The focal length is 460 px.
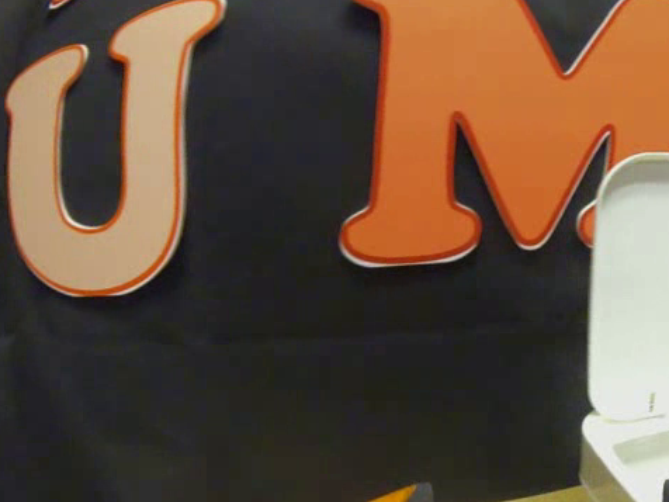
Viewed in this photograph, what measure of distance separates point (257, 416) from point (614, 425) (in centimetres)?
36.9

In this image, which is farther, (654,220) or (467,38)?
(467,38)

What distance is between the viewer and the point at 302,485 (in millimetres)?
492

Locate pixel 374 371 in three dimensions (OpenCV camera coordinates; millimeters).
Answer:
(36, 139, 449)

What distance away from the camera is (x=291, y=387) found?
1.510 feet

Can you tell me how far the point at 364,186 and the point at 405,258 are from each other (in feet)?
0.27

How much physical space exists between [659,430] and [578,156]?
288 mm

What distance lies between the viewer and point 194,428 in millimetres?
484

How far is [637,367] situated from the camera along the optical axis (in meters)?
0.24

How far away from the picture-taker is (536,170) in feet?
1.23

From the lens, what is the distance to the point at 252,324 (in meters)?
0.45

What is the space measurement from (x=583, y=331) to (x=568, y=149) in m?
0.22

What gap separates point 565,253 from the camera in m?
0.40

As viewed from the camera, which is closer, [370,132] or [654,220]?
[654,220]

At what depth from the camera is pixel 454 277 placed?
0.41 m

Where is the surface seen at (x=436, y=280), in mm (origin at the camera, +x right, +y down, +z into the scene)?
(97, 32, 418)

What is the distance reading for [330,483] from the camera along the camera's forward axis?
19.30 inches

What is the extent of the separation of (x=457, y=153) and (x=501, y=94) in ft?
0.24

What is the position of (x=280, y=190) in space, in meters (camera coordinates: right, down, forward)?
(-0.052, -0.061, 0.411)

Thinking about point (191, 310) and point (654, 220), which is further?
point (191, 310)

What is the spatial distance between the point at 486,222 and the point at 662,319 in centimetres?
19.6
